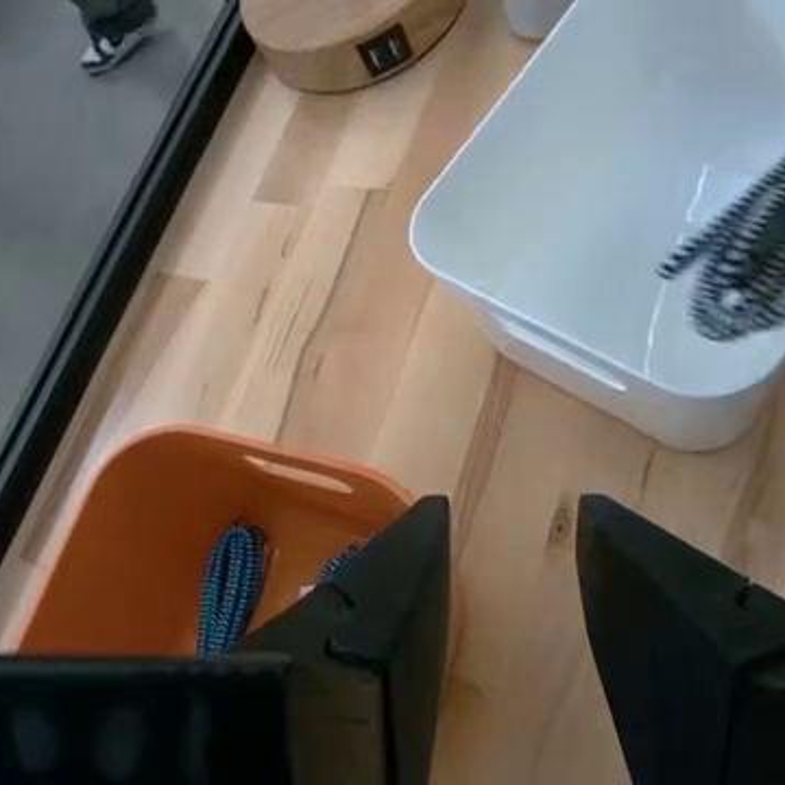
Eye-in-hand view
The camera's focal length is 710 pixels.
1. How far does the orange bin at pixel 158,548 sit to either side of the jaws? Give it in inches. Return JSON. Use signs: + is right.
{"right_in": -5.0}
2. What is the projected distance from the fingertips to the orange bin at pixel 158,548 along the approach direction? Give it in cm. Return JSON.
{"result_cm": 15.1}
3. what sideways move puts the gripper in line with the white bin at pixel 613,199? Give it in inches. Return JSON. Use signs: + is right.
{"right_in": 2.6}
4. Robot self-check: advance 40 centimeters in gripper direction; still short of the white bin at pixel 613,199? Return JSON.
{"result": false}
